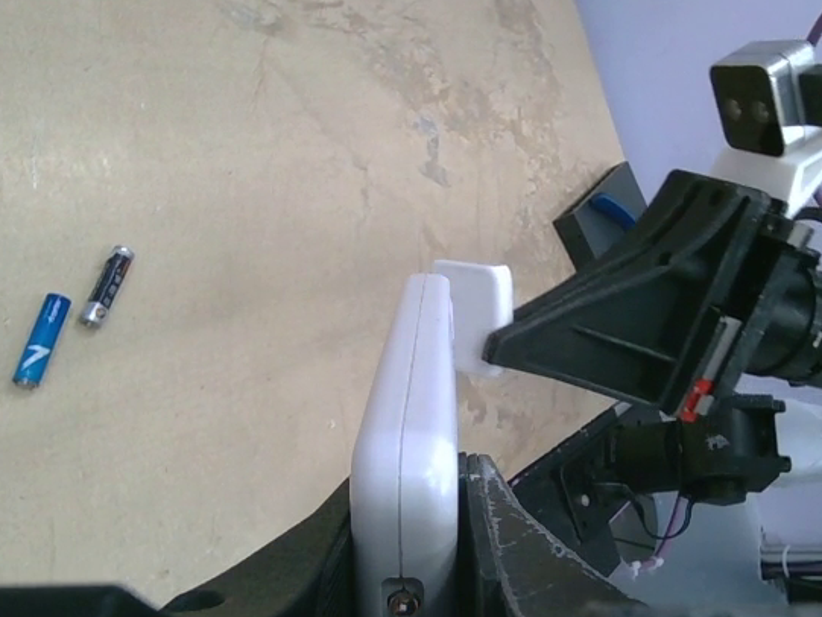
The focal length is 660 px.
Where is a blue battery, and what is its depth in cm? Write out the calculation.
Position in the image: (47, 327)
Edges: (24, 386), (61, 294)
Size in the image = √((61 - 24)² + (386 - 294)²) = 99 px
Physical size ≈ 4.3 cm
Distance from the camera = focal length × physical size / size in the image = 660 × 4.3 / 99 = 28.7 cm
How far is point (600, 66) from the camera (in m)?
0.82
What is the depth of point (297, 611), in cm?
7.0
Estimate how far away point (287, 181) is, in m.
0.41
